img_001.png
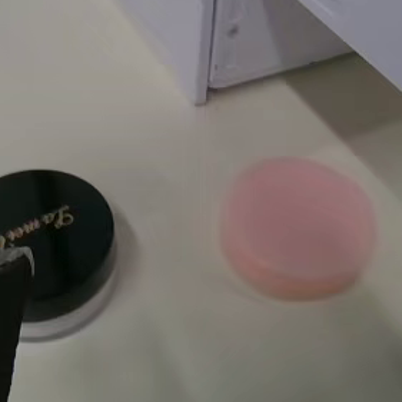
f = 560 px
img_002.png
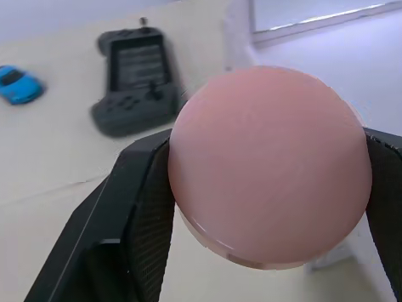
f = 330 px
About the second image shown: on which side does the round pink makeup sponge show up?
Right.

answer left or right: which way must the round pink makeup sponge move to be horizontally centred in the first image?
Left.

